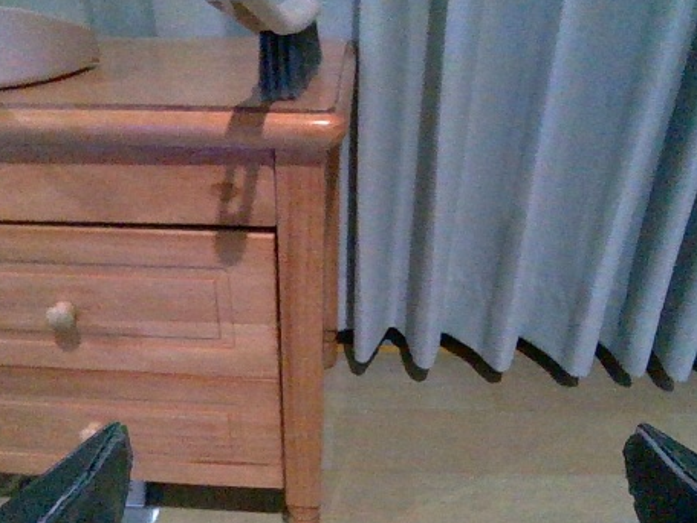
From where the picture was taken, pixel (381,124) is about 782 millimetres away.
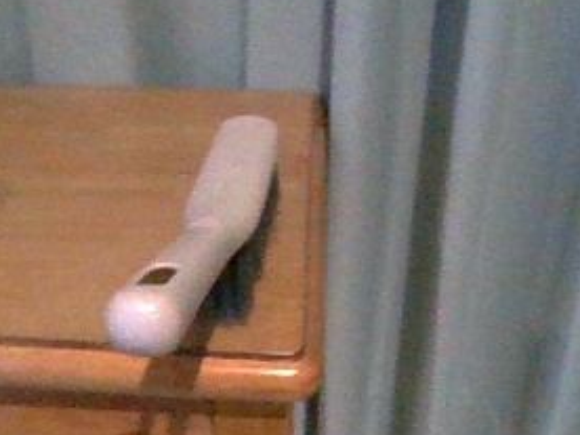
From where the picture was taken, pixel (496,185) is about 832 millimetres away.
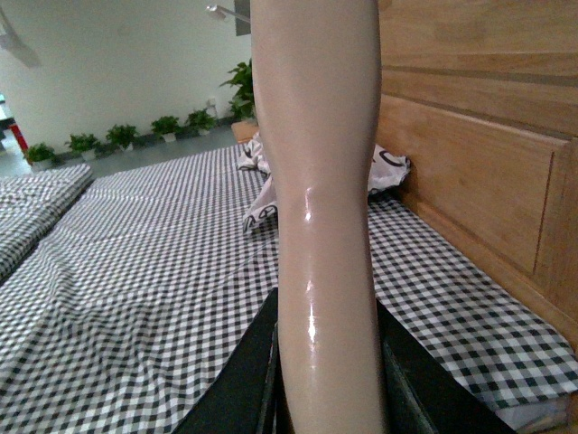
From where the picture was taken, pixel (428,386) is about 68 millimetres away.
